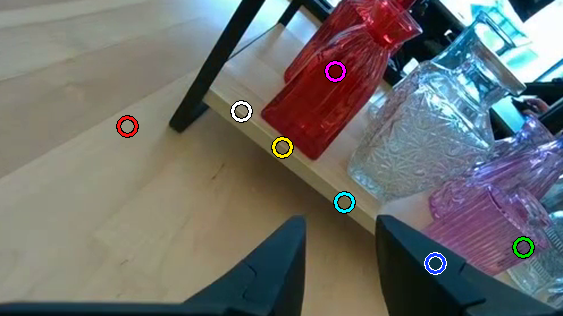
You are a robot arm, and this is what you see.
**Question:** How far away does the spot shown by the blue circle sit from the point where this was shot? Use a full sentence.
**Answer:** The picture puts the spot shown by the blue circle at a depth of 7.1cm.

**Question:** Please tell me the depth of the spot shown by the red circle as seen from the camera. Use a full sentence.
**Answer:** The spot shown by the red circle has a depth from the camera of 24.6cm.

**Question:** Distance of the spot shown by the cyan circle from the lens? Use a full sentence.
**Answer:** The camera is separated from the spot shown by the cyan circle by 26.6cm.

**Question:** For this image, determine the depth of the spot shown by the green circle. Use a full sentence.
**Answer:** The spot shown by the green circle is at a depth of 25.3cm.

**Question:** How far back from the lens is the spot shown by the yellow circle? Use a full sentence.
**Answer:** The spot shown by the yellow circle has a depth from the camera of 25.6cm.

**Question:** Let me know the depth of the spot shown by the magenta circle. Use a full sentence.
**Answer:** The depth of the spot shown by the magenta circle is 23.6cm.

